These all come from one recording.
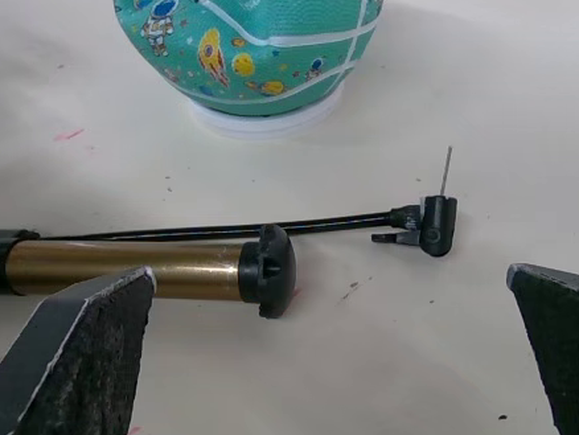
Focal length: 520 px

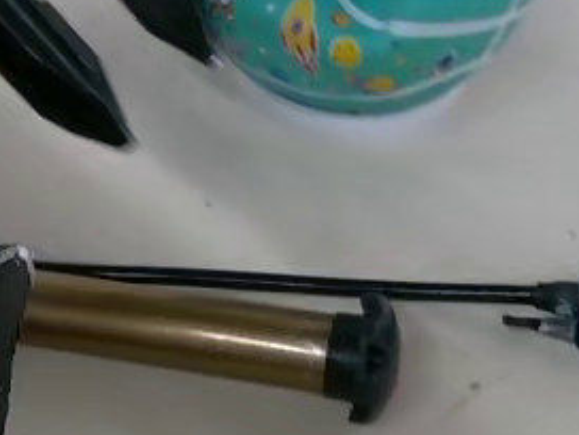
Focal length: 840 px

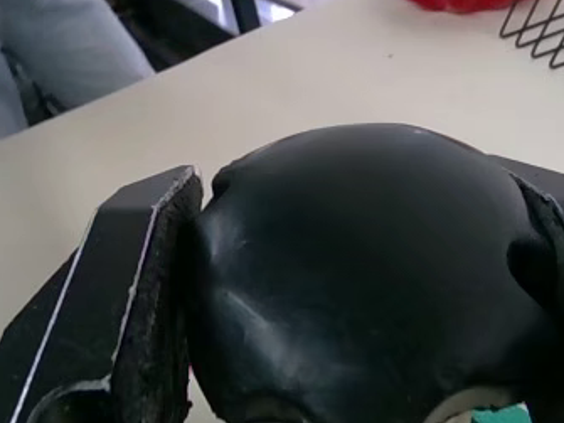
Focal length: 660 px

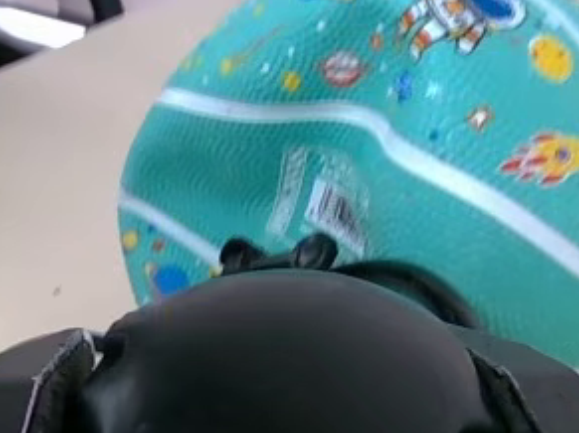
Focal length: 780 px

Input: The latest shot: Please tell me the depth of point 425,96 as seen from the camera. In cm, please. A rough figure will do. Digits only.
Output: 19
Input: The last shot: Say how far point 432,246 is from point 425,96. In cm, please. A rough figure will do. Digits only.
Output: 4
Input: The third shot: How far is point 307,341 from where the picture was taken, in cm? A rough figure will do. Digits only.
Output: 6
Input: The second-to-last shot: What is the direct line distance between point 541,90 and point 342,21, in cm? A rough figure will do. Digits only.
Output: 29
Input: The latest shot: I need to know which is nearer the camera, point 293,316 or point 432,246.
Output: point 293,316
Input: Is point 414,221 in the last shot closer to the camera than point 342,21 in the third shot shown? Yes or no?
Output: yes
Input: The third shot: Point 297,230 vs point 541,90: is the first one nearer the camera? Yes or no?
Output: yes
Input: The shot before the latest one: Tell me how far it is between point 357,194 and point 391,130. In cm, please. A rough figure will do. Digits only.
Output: 1
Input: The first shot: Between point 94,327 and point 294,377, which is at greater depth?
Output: point 294,377
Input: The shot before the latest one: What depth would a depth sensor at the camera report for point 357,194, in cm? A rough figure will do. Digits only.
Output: 7
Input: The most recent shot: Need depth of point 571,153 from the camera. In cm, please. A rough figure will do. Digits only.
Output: 19
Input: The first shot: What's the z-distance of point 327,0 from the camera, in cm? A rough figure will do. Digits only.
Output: 27
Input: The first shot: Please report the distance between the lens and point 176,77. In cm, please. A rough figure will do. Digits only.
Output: 32
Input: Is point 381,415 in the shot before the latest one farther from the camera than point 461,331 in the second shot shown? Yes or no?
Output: no
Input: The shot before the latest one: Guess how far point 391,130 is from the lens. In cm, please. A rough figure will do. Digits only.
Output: 8
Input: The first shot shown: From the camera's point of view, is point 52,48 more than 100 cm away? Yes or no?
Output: no
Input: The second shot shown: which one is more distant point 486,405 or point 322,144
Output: point 322,144
